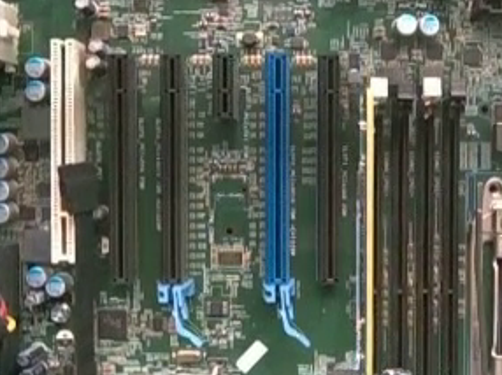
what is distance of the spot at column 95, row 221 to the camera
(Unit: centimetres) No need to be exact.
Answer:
The spot at column 95, row 221 sits about 28 centimetres away.
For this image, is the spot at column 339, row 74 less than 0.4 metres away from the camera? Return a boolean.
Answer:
True
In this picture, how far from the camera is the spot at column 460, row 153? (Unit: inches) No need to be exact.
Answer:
11 inches from the camera.
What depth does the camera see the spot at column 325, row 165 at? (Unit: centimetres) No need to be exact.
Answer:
27 centimetres or so.
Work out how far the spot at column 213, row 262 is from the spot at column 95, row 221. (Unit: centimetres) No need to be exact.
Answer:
approx 5 centimetres
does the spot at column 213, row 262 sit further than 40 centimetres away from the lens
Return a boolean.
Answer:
False
